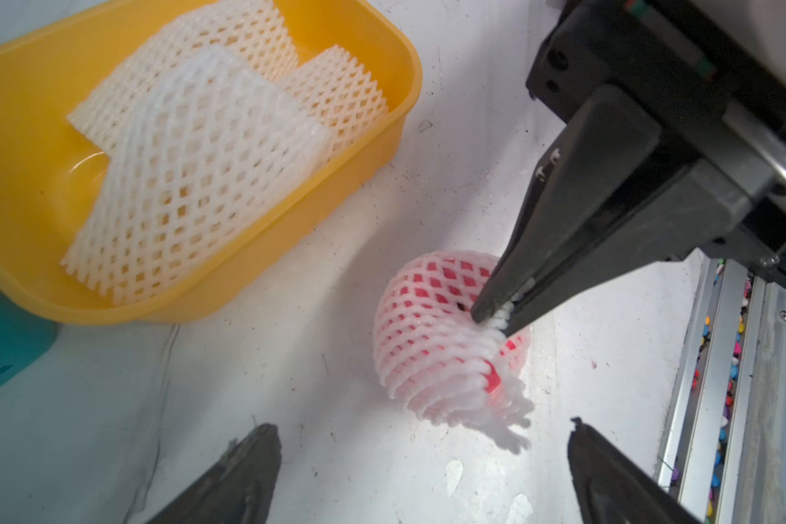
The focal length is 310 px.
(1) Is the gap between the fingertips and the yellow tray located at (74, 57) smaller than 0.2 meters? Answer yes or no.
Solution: No
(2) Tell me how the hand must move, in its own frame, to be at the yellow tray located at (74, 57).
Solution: Left by 0.206 meters, up by 0.110 meters and forward by 0.148 meters
